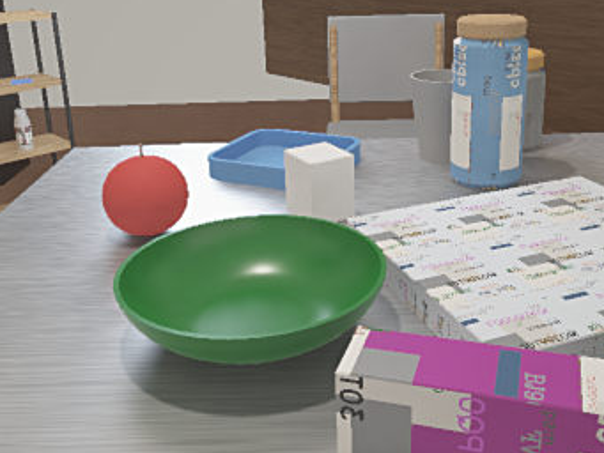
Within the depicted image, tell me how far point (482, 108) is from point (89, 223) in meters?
0.334

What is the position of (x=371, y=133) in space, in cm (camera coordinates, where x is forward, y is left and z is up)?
(250.7, -24.4, 32.8)

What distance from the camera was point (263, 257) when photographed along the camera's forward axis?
48.0 cm

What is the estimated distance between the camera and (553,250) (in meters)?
0.451

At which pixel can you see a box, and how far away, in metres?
[530,266], 0.432 metres

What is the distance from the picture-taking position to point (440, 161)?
0.687 m

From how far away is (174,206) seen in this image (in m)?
0.536

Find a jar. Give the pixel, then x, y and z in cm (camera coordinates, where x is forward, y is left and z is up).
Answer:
(487, 99), at (58.1, -15.4, 10.4)

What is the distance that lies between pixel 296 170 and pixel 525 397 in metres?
0.313

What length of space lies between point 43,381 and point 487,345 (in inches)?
9.06

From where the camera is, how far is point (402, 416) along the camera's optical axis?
0.297 m

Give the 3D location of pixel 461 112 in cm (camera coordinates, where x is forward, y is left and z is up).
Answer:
(60.0, -13.6, 9.7)

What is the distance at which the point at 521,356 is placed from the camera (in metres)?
0.303

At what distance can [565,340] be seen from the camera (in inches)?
14.08

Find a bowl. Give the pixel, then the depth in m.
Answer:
(250, 287), 0.464 m

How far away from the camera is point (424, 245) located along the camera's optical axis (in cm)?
46.6
